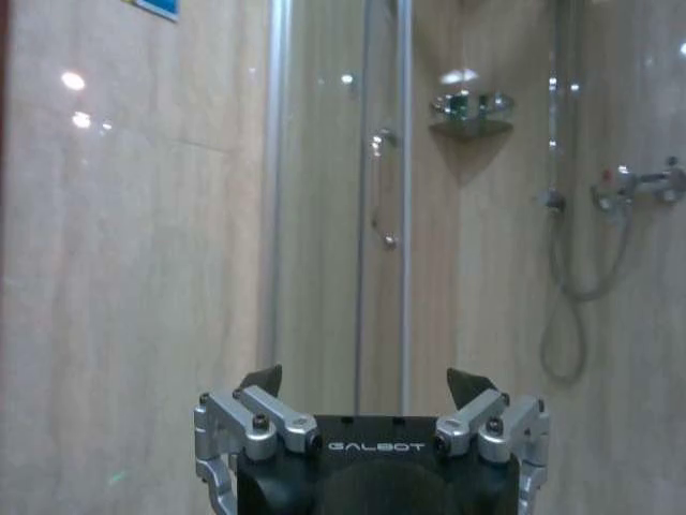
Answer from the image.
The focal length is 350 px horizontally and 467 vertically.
What is the direct line distance between the spot at (392, 212) and the spot at (421, 137), in m?
=> 0.757
Does the spot at (392, 212) fall at a range of less than 1m from the camera?
=> yep
Is the separation between the spot at (421, 137) and the camera under 2m?
=> yep
What's nearer the camera in this picture, the spot at (328, 223) or the spot at (107, 449)?
=> spot at (107, 449)
How far does the spot at (74, 142) sit from the spot at (523, 357), in m?
=> 1.311
The spot at (523, 357) and the spot at (74, 142): which of them is farther from the lens?
=> spot at (523, 357)
